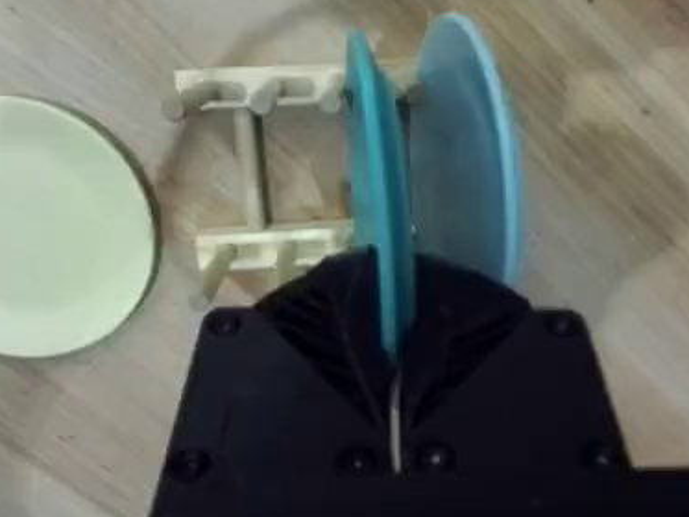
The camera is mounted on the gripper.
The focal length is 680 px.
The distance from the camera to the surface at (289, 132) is 286 millimeters.
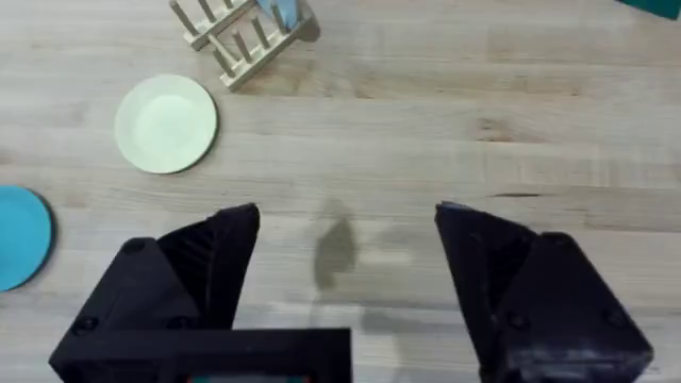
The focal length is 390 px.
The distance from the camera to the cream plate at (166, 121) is 438 millimeters.
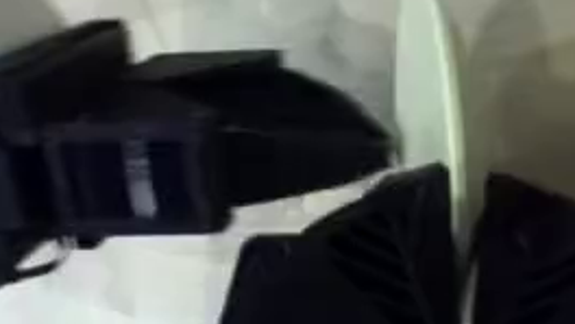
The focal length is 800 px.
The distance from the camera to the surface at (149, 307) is 523 millimeters.
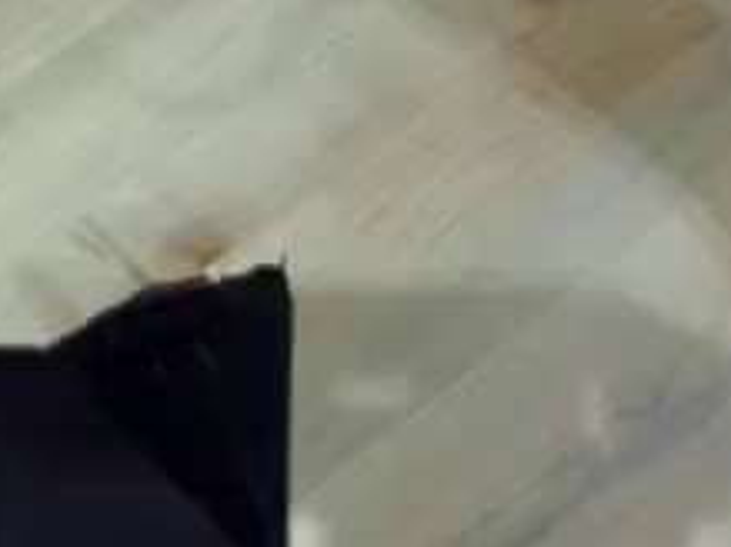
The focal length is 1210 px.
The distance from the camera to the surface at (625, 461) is 466 millimeters.
